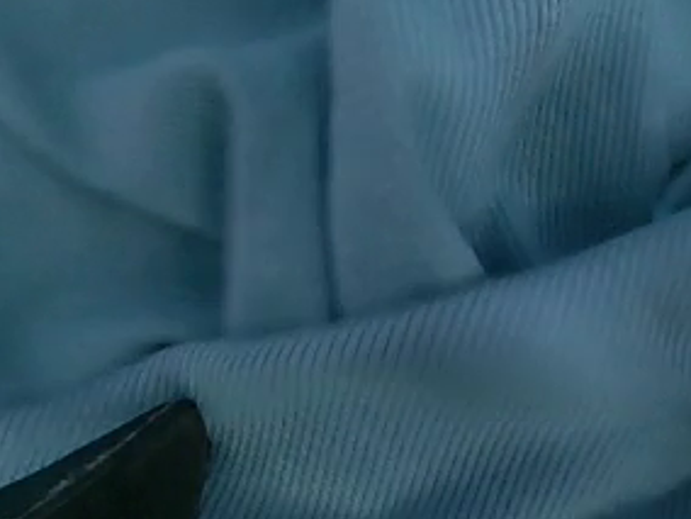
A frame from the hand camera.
What's the depth of the cloth at pixel 521,159 in this frame? Roughly is fine.
Its depth is about 133 millimeters.
Can you tell how far pixel 465,57 is from the camera? Roughly is fine.
Roughly 122 millimeters from the viewpoint.
How far is pixel 495,28 from where the picture was taken? Roughly is fine.
Depth: 122 millimeters.
Please estimate how far the cloth at pixel 521,159 lies from pixel 444,261. Roughly is fine.
Roughly 19 millimeters.
Find the distance between pixel 341,330 and the camera. Roughly is fine.
The camera is 131 millimeters from pixel 341,330.
